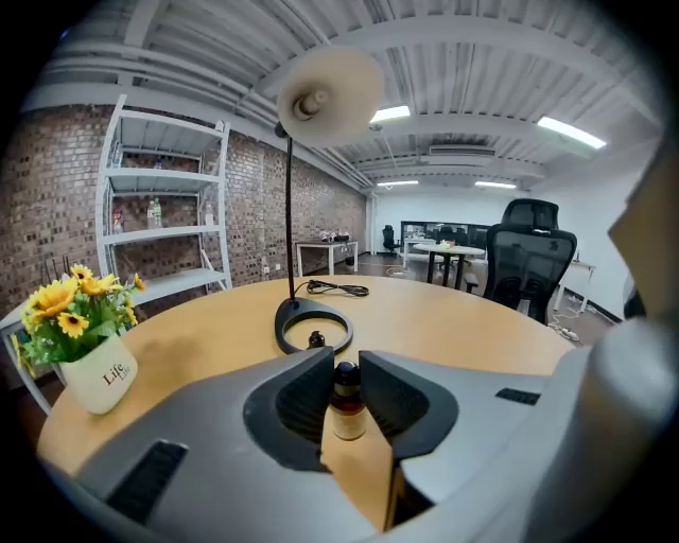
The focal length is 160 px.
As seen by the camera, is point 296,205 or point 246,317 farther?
point 296,205

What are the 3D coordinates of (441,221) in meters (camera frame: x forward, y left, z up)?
(4.520, -3.133, 1.455)

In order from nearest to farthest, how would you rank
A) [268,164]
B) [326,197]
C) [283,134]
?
1. [283,134]
2. [268,164]
3. [326,197]

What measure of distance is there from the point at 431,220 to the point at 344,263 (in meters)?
3.138

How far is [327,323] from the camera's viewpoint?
1.084ft

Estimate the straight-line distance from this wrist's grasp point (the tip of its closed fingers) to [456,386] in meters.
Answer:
0.072

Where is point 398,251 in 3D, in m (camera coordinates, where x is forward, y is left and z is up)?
(5.371, -1.916, 0.520)

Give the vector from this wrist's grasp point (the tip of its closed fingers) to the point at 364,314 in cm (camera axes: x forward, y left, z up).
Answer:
(26.2, -4.3, -6.1)

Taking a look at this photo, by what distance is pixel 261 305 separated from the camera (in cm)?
40.0

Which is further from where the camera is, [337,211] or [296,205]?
[337,211]

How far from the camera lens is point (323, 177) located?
342.1cm

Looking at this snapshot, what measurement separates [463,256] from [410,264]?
103.75 inches

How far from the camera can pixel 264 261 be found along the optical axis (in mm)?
2323

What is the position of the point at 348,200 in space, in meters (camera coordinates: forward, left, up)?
(4.614, -0.163, 1.988)

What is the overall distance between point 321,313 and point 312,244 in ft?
8.059

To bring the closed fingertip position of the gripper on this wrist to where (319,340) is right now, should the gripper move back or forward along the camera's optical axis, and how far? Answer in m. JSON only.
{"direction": "forward", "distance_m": 0.059}

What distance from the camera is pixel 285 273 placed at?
8.989ft

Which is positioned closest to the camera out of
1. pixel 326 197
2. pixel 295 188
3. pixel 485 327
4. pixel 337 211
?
pixel 485 327

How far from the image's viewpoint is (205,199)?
1.446 meters

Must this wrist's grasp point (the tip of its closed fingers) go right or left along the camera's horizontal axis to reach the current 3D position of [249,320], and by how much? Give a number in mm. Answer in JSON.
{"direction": "left", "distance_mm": 220}

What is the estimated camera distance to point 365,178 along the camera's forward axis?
171.12 inches

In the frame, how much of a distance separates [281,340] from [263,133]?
2.960m

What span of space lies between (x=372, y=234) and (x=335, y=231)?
1881mm

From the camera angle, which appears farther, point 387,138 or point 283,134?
point 387,138

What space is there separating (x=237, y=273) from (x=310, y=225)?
176.7cm

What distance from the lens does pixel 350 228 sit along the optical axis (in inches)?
192.38

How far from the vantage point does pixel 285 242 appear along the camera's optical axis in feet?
8.798
